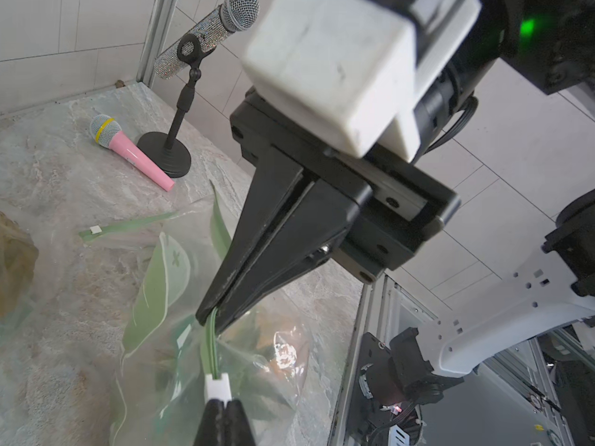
The distance between the lens and the point at <1, 392> is 25.2 cm.
The distance between the lens and the point at <376, 379> is 53.2 cm.
The distance between the lens and the point at <43, 126> is 46.0 cm.
The distance between the lens and the point at <417, 311> is 80.6 cm.
